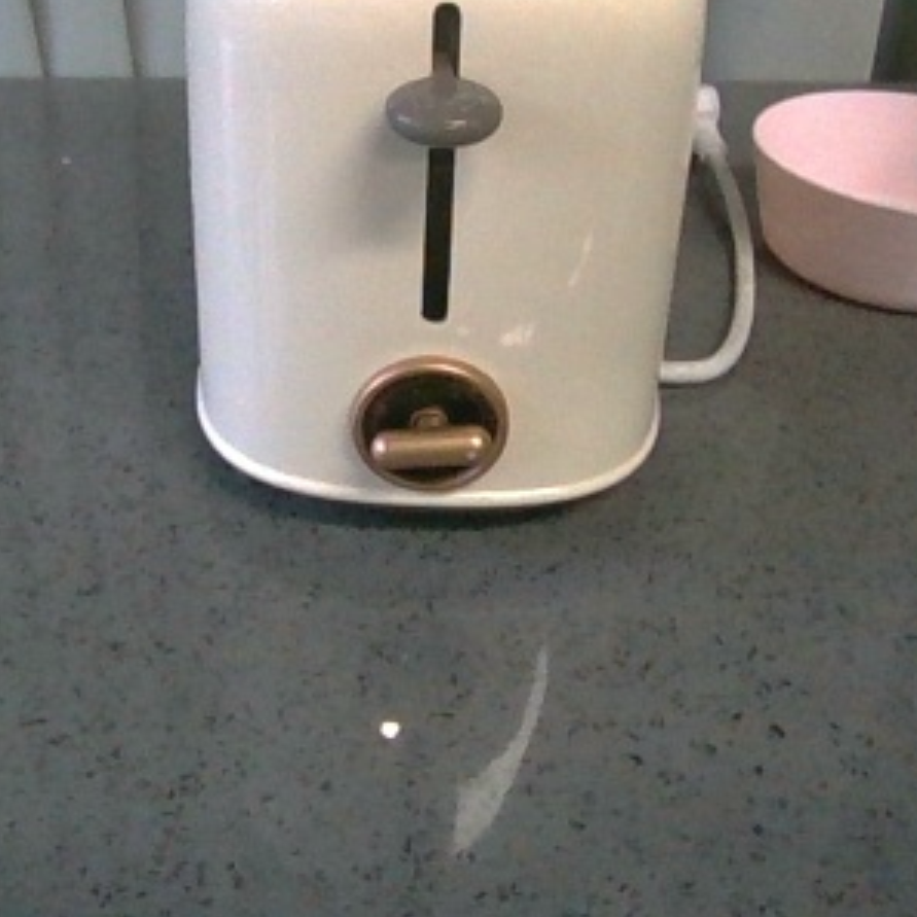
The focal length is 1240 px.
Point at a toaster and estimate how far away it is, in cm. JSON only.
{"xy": [439, 75], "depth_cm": 26.4}
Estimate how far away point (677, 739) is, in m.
0.28
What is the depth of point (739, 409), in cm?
39.0
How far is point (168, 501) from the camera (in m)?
0.35
